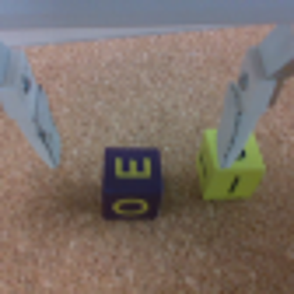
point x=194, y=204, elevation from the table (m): 0.000
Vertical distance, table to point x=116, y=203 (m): 0.020
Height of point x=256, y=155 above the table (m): 0.036
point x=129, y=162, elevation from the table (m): 0.033
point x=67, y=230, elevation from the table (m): 0.000
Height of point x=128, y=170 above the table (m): 0.033
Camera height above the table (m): 0.214
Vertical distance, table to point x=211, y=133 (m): 0.037
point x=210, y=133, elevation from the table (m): 0.037
